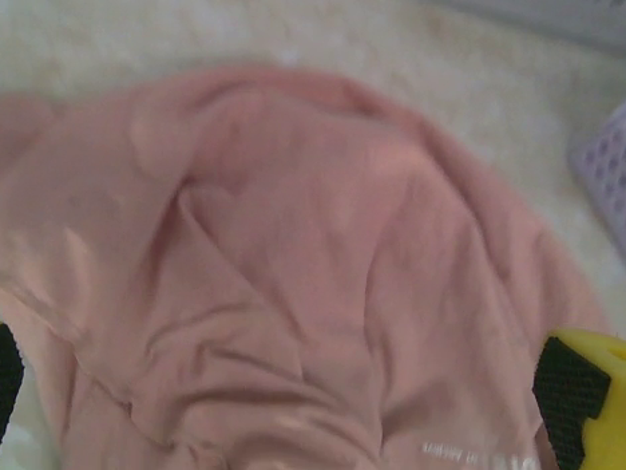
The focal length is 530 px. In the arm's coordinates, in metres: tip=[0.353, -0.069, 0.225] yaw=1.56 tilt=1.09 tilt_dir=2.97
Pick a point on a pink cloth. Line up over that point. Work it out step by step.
Pink cloth: at (252, 272)
Spot straight below the gripper: (153, 455)
Error right in the picture ≈ 0.039 m
Error up in the picture ≈ 0.087 m
Picture right, in the arm's axes = (cos(yaw), sin(yaw)) = (cos(1.56), sin(1.56)) = (0.011, 1.000)
Picture up, in the arm's axes = (-sin(yaw), cos(yaw)) = (-1.000, 0.011)
Move = error right · picture right + error up · picture up = 0.039 · (0.011, 1.000) + 0.087 · (-1.000, 0.011) = (-0.087, 0.040) m
New position = tip + move = (0.353, -0.069) + (-0.087, 0.040) = (0.266, -0.029) m
Length of the move = √((-0.087)² + 0.040²) = 0.096 m
Lined up before moving (within 0.02 m)? 0.096 ≥ 0.02, so no
